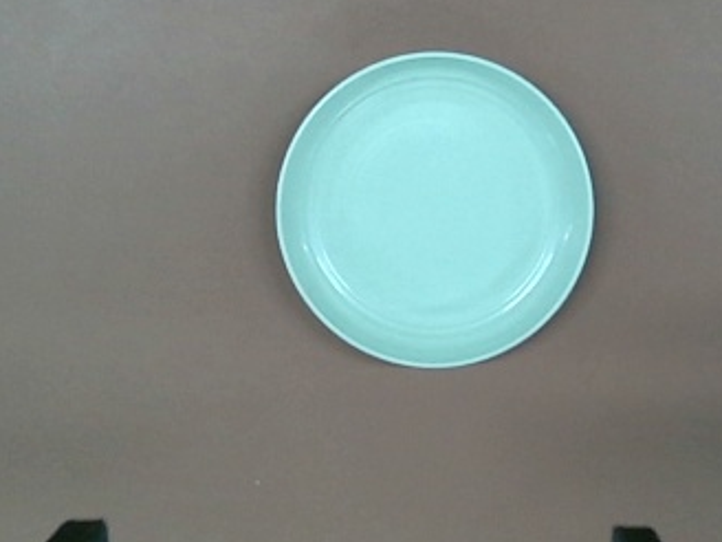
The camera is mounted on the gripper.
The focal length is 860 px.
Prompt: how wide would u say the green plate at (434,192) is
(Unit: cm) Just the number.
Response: 19.9

